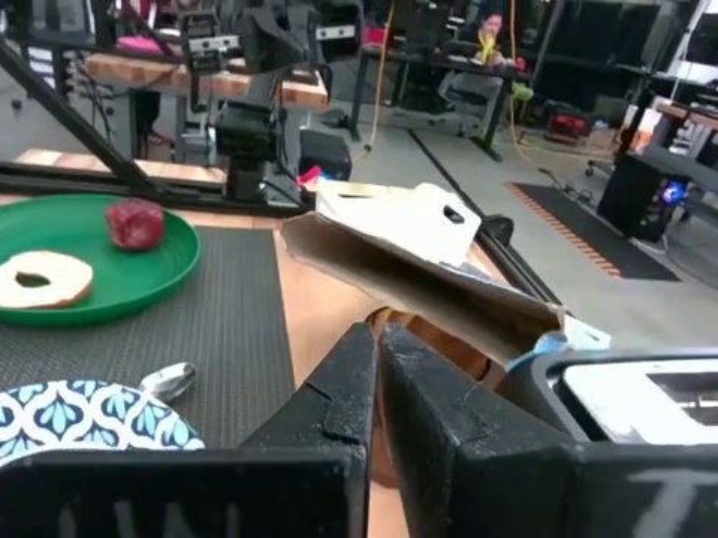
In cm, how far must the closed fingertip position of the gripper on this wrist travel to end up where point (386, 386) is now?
1.9

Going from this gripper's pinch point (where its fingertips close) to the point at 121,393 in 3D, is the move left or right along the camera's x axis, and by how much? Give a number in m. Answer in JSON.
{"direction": "left", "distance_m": 0.169}

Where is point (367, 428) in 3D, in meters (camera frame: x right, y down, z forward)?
(0.001, 0.021, 0.064)

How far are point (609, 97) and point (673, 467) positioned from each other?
5080mm

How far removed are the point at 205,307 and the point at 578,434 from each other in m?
0.402

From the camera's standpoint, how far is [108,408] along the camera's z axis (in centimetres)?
32.6

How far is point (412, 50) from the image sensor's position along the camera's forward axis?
3.804m

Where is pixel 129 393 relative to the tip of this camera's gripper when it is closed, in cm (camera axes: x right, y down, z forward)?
(-16.4, 6.8, 21.9)

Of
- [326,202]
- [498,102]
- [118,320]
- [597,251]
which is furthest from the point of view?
[498,102]

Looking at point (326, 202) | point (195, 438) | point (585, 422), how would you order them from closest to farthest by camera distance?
point (585, 422)
point (195, 438)
point (326, 202)

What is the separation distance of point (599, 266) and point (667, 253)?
27.94 inches

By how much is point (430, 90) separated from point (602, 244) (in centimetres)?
225.3

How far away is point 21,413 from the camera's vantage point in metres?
0.312

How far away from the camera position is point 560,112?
14.698 ft

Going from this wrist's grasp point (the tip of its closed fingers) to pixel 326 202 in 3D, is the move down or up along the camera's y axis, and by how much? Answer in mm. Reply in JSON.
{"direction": "up", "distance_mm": 102}

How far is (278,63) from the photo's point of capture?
0.463 meters

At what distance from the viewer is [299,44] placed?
46.7 cm

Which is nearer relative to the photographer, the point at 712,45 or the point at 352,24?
the point at 352,24

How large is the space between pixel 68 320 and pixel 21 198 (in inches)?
14.24

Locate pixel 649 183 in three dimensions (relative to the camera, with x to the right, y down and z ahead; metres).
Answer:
(1.864, -0.552, 3.170)

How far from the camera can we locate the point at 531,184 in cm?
390.6

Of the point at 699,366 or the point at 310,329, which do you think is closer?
the point at 699,366

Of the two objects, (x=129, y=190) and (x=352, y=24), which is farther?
(x=129, y=190)

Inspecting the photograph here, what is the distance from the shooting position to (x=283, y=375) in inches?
16.99

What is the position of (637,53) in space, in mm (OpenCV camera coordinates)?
(2355, -1826, 4158)

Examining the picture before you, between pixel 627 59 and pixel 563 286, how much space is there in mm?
2833

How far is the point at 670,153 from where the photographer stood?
3225mm
